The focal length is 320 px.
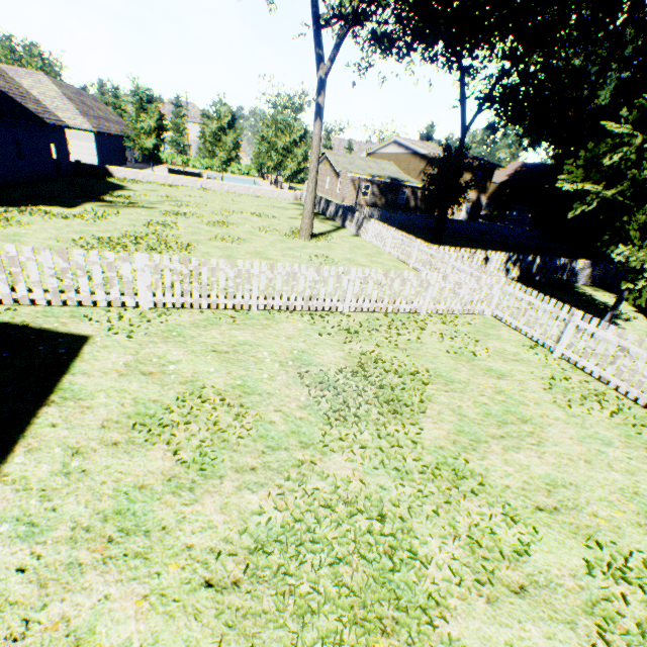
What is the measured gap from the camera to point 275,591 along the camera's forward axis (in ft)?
9.64

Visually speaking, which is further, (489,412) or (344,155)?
(344,155)

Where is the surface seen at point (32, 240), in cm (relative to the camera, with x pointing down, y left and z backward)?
(-274, 953, -1061)

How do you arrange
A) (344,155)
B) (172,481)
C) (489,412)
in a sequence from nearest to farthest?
(172,481), (489,412), (344,155)

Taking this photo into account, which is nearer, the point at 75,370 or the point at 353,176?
the point at 75,370

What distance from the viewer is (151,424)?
4.46 meters

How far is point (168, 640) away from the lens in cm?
255

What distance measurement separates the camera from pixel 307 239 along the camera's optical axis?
17031 mm

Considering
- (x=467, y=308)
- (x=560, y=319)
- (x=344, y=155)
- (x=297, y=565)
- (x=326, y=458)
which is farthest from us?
(x=344, y=155)

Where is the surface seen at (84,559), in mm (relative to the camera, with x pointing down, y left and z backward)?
(2151, 2178, -2947)

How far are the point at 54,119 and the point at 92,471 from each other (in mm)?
31492

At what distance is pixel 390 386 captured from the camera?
606 centimetres

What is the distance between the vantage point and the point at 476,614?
9.89 ft

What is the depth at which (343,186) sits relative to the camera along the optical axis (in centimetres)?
3912

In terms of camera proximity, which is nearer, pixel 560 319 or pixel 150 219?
pixel 560 319

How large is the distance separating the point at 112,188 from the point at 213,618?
1086 inches

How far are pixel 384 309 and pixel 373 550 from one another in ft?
21.7

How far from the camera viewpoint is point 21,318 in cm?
634

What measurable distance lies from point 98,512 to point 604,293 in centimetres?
2021

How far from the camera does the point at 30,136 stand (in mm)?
20844

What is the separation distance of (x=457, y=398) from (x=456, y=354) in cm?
189

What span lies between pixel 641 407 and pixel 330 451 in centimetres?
694

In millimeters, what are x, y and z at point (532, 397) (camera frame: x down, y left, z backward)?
(1492, -4192, -6496)
